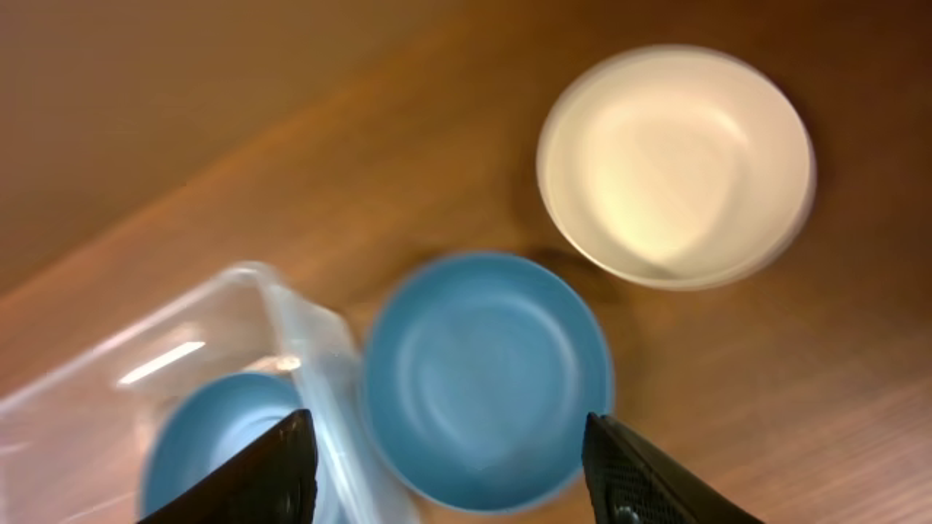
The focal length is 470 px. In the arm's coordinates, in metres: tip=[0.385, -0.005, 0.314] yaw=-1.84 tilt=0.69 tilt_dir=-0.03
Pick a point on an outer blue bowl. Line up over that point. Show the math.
Outer blue bowl: pixel (487, 380)
Where the gripper would land: (536, 389)
Offset right in the image ≈ -0.042 m
Offset up in the image ≈ 0.007 m
Image right, in the arm's axes = (cos(yaw), sin(yaw)) = (cos(-1.84), sin(-1.84)) = (-0.266, -0.964)
Image up, in the arm's axes = (-sin(yaw), cos(yaw)) = (0.964, -0.266)
Move = offset right · image right + offset up · image up = -0.042 · (-0.266, -0.964) + 0.007 · (0.964, -0.266) = (0.018, 0.039) m
Goal = tip + move = (0.385, -0.005) + (0.018, 0.039) = (0.403, 0.034) m
Distance to move = √(0.018² + 0.039²) = 0.043 m
Lined up to begin with (within 0.02 m)? 0.043 ≥ 0.02, so no
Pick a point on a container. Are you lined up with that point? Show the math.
Container: pixel (277, 315)
Where the gripper would land: (536, 389)
Offset right in the image ≈ -0.165 m
Offset up in the image ≈ 0.050 m
Image right, in the arm's axes = (cos(yaw), sin(yaw)) = (cos(-1.84), sin(-1.84)) = (-0.266, -0.964)
Image up, in the arm's axes = (-sin(yaw), cos(yaw)) = (0.964, -0.266)
Move = offset right · image right + offset up · image up = -0.165 · (-0.266, -0.964) + 0.050 · (0.964, -0.266) = (0.092, 0.146) m
Goal = tip + move = (0.385, -0.005) + (0.092, 0.146) = (0.477, 0.141) m
Distance to move = √(0.092² + 0.146²) = 0.173 m
Lined up (within 0.02 m)? 0.173 ≥ 0.02, so no
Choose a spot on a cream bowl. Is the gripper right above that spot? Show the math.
Cream bowl: pixel (676, 165)
Where the gripper would land: (536, 389)
Offset right in the image ≈ 0.128 m
Offset up in the image ≈ 0.192 m
Image right, in the arm's axes = (cos(yaw), sin(yaw)) = (cos(-1.84), sin(-1.84)) = (-0.266, -0.964)
Image up, in the arm's axes = (-sin(yaw), cos(yaw)) = (0.964, -0.266)
Move = offset right · image right + offset up · image up = 0.128 · (-0.266, -0.964) + 0.192 · (0.964, -0.266) = (0.151, -0.174) m
Goal = tip + move = (0.385, -0.005) + (0.151, -0.174) = (0.536, -0.179) m
Distance to move = √(0.151² + (-0.174)²) = 0.230 m
Lined up (within 0.02 m)? 0.230 ≥ 0.02, so no
